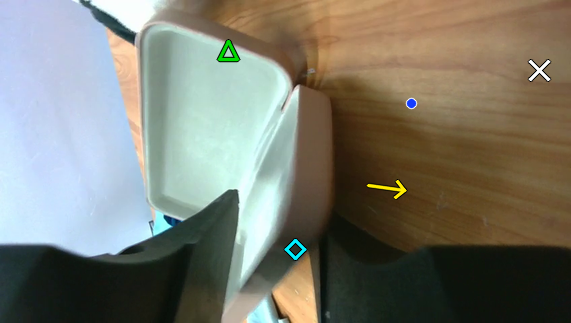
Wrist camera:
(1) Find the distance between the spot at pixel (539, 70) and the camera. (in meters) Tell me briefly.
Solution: Close to 0.068 m.
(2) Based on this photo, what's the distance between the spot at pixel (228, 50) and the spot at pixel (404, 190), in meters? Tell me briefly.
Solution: I get 0.089 m.
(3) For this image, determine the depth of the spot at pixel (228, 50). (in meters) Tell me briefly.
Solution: It's about 0.120 m away.
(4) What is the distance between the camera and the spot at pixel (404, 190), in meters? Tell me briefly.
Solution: Around 0.106 m.
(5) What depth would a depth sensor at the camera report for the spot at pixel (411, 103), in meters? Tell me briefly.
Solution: 0.095 m or so.
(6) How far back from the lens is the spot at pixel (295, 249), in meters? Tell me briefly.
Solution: The camera is 0.092 m from the spot at pixel (295, 249).
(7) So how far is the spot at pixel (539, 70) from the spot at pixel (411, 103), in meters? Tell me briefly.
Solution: That's roughly 0.033 m.
